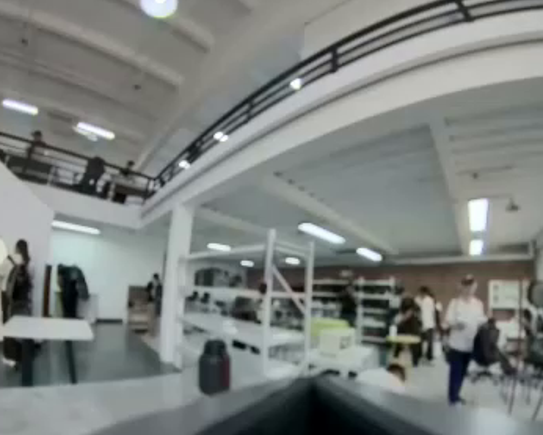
Estimate how far from the lens point column 499, row 393 is.
1.82 m
Compare point column 240, row 190 with point column 116, row 179: which one is closer to the camera?
point column 240, row 190
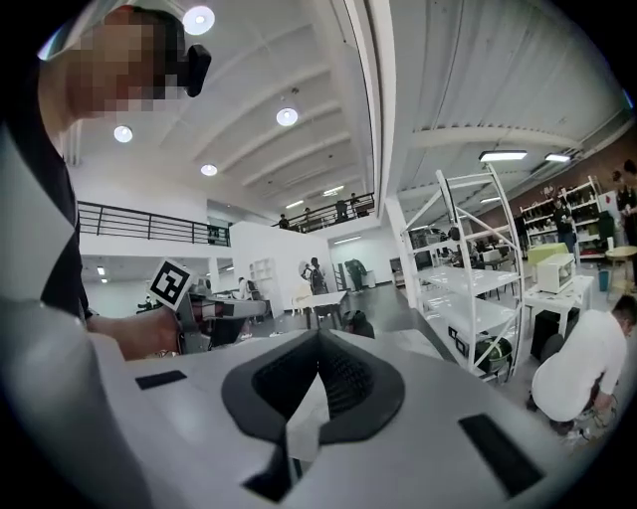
Estimate how far from the lens point column 259, row 152 is.
5.13 m
Compare point column 325, row 217 with point column 255, row 216: which one is closer to the camera?
point column 325, row 217
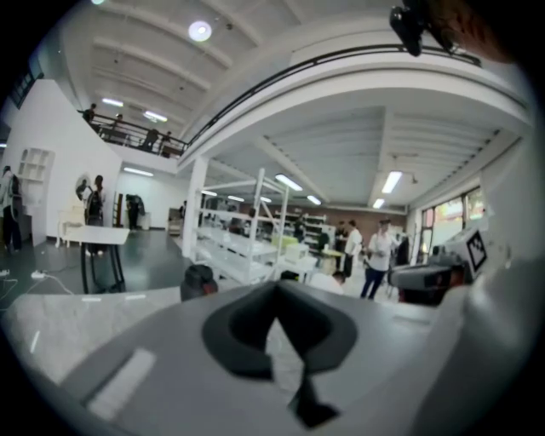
Estimate how far from the lens point column 325, row 199 is.
5.40 m
Compare point column 273, row 207 with point column 188, row 265: which one is closer to the camera?
point column 188, row 265
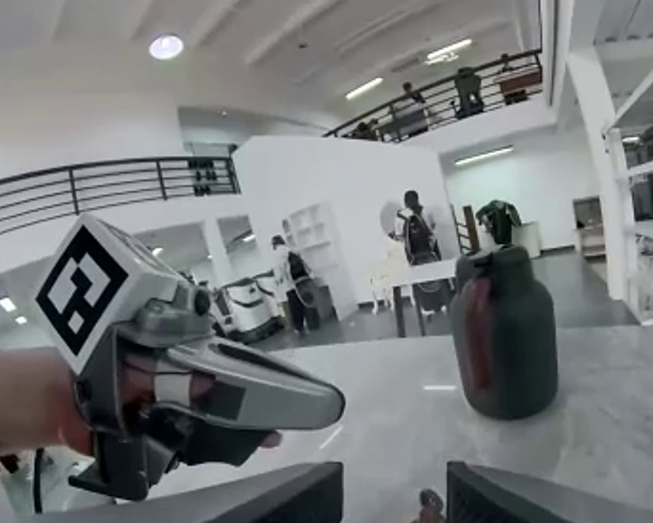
Estimate how far from the lens point column 363, row 460 is.
0.31 m
Compare point column 617, row 224 with point column 205, row 439: which one is closer to the camera?
point column 205, row 439
